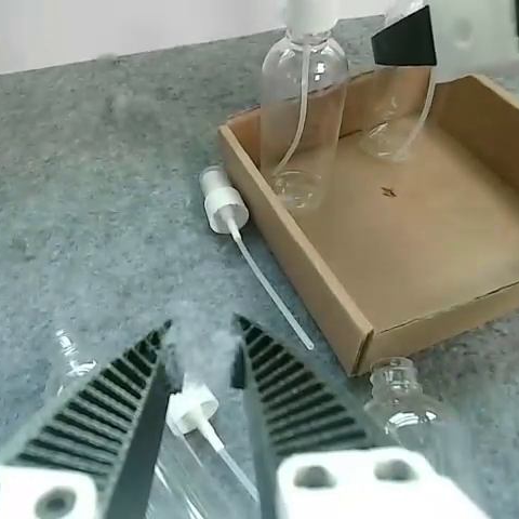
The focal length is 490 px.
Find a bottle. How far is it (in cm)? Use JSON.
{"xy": [304, 81], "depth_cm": 22.8}
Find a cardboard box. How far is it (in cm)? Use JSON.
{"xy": [402, 269], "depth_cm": 25.8}
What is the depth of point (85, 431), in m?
0.091
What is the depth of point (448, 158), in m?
0.303
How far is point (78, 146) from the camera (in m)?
0.346
